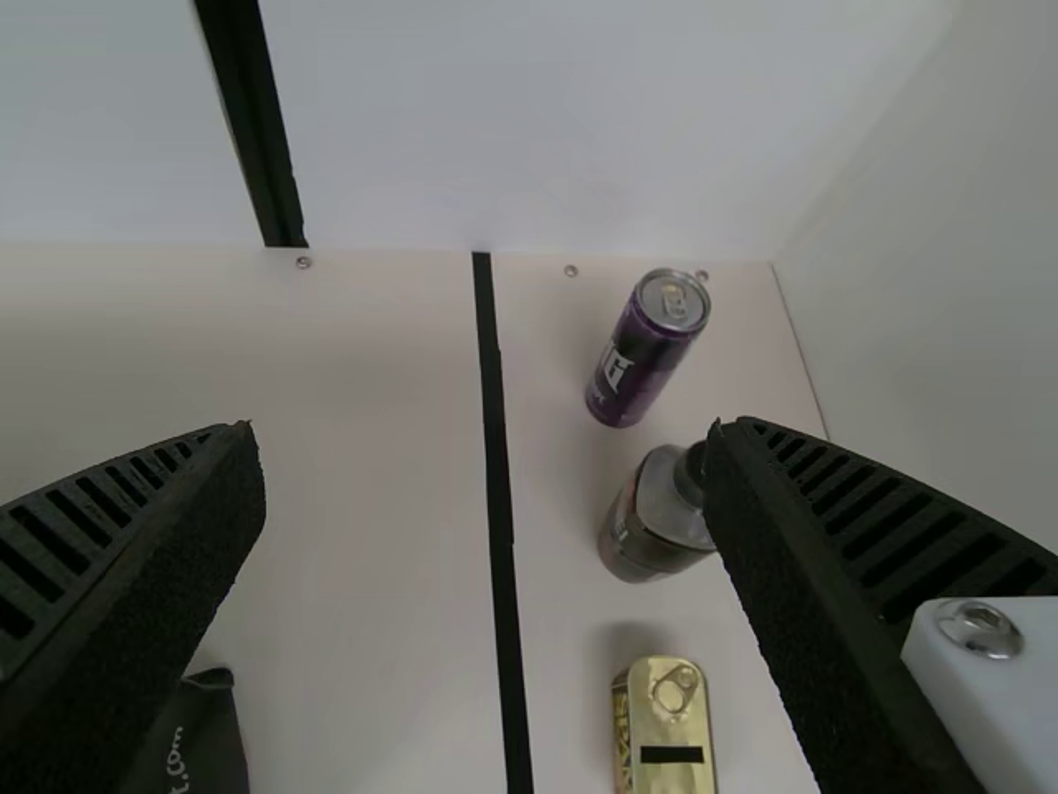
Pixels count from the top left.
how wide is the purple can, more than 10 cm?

No

